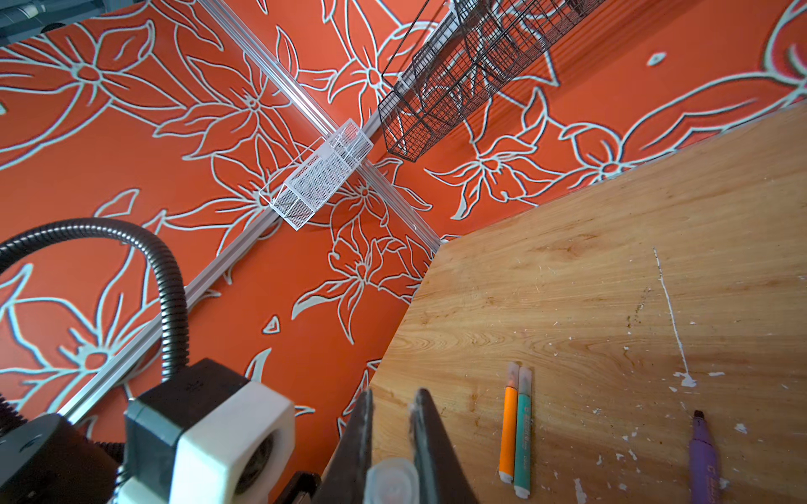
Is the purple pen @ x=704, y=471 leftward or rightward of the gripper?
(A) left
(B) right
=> (B)
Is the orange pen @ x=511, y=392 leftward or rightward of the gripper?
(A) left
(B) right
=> (B)
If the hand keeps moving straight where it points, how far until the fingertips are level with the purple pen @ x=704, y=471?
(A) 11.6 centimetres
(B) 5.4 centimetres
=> (B)
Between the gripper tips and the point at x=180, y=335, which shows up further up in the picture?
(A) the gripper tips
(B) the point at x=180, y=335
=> (B)
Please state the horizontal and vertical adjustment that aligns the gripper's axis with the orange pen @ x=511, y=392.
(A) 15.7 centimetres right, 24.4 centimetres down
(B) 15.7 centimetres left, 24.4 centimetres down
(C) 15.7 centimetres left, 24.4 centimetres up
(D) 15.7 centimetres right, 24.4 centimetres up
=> (A)
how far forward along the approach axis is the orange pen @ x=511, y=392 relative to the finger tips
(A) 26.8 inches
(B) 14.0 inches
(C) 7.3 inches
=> (C)
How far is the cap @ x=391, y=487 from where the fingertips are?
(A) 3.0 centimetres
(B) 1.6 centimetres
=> (A)
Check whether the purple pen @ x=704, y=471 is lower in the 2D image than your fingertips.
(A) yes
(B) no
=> (A)
